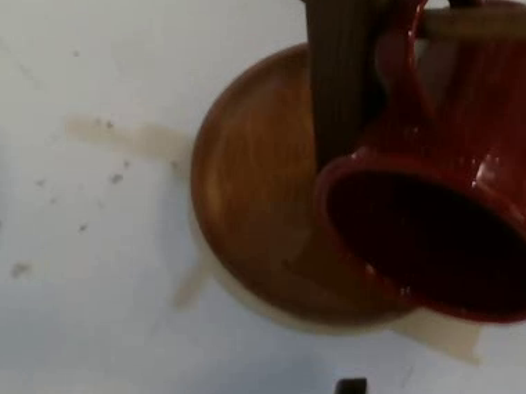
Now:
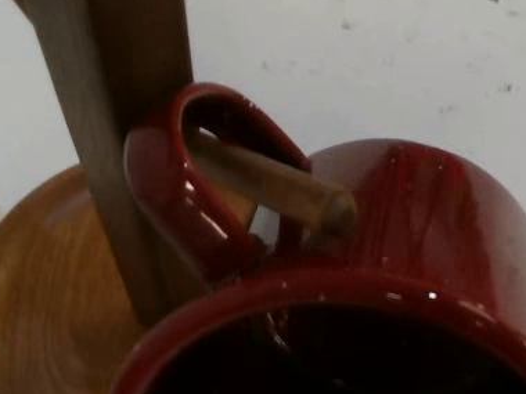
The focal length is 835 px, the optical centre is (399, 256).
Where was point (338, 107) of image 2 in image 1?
hidden
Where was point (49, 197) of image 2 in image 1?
[226, 111]
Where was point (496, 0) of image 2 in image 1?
out of view
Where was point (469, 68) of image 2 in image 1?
out of view
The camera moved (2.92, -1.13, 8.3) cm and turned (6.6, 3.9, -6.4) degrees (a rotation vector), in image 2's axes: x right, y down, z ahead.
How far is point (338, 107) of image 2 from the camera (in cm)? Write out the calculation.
Match in image 1: hidden, so can't triangulate
Depth by eye ≈ 37.3 cm
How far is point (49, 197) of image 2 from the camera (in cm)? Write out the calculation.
Match in image 1: (226, 111)
Lens distortion: small
Without the rotation = (226, 111) rotated by (-6.6, -3.9, 6.4) degrees = (181, 185)
Shift in x = 181 - 49 = 132 px
Pixels from centre = 181 - 399 = -218 px
Depth = (focal length · move right - pixels from centre · move ahead) / shift = (835 · 2.92 - (-218) · 8.3) / 132 = (2438.2 - (-1809.4)) / 132 = 4247.6 / 132 = 32.2 cm
